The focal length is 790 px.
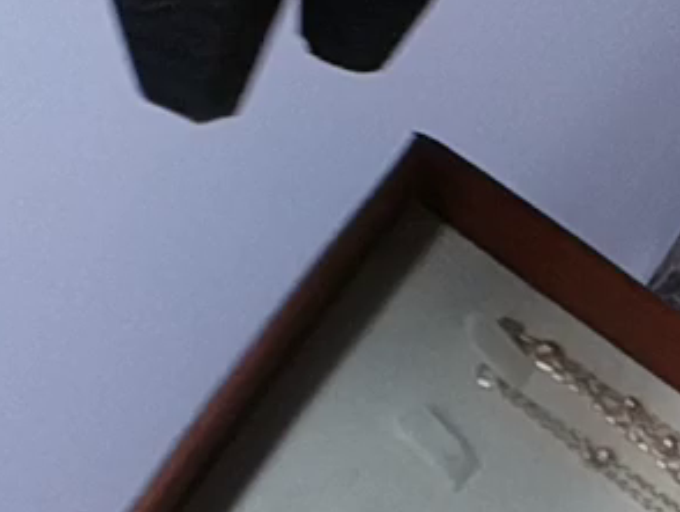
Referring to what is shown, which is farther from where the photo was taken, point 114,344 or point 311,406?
point 114,344

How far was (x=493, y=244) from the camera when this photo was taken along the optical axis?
0.554 feet

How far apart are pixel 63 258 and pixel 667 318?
1.352ft

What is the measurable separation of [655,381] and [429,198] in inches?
2.54

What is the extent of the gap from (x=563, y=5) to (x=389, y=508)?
1.771 feet

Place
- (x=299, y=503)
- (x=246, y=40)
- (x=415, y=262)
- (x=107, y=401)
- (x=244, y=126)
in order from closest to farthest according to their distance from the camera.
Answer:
1. (x=246, y=40)
2. (x=299, y=503)
3. (x=415, y=262)
4. (x=107, y=401)
5. (x=244, y=126)

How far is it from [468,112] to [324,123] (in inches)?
4.16

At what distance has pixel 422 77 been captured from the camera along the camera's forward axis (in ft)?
1.835

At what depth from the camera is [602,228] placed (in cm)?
57.6

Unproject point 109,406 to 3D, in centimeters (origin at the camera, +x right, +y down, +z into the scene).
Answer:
(-14.6, 9.1, 48.1)

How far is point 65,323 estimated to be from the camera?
48.2 cm

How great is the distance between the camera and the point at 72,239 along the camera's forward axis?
1.609ft

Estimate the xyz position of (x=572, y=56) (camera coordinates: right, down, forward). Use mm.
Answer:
(177, -159, 592)

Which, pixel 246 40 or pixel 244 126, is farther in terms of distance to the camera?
pixel 244 126

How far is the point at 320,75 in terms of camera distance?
0.542 meters

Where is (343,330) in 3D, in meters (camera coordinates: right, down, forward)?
(0.001, 0.015, 0.161)

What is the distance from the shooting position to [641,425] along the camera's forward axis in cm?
16.0

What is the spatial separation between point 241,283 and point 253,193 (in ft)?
0.196

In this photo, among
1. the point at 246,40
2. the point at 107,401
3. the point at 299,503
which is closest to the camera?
the point at 246,40

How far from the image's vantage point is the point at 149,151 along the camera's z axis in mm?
509

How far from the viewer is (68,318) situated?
0.483 metres

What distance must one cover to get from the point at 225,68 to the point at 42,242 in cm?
42.8
